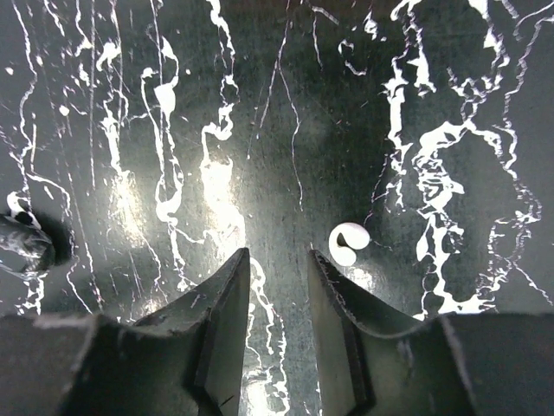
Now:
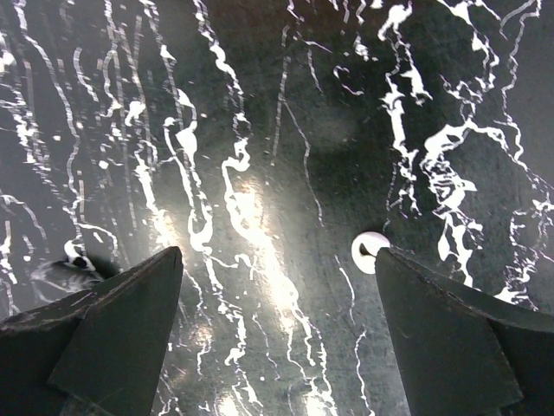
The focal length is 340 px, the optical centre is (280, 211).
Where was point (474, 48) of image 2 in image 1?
[486, 45]
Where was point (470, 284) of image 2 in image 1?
[442, 288]
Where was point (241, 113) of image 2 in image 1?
[231, 76]
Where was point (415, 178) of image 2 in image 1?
[404, 172]
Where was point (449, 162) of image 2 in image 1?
[442, 161]
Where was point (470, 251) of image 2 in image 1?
[447, 255]
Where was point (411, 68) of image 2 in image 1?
[419, 56]
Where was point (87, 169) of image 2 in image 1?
[44, 113]
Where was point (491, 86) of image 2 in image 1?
[495, 88]
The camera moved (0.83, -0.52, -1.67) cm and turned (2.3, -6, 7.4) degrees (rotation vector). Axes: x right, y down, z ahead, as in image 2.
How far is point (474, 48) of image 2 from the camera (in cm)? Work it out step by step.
Match in image 1: (486, 45)
Lens distortion: small
With the camera's turn undone = (486, 45) rotated by (-2.3, 6, -7.4) degrees = (509, 22)
Parallax in x = 509 - 474 = 35 px
Pixels from centre = 509 - 280 = 229 px
Depth = (focal length × move right - pixels from centre × move ahead) / parallax = (340 × 0.83 - 229 × (-1.67)) / 35 = (282.2 - (-382.43)) / 35 = 664.63 / 35 = 19.0 cm
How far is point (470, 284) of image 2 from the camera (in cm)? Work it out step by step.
Match in image 1: (442, 288)
Lens distortion: small
With the camera's turn undone = (442, 288) rotated by (-2.3, 6, -7.4) degrees = (500, 282)
Parallax in x = 500 - 470 = 30 px
Pixels from centre = 500 - 280 = 220 px
Depth = (focal length × move right - pixels from centre × move ahead) / parallax = (340 × 0.83 - 220 × (-1.67)) / 30 = (282.2 - (-367.4)) / 30 = 649.6 / 30 = 21.7 cm
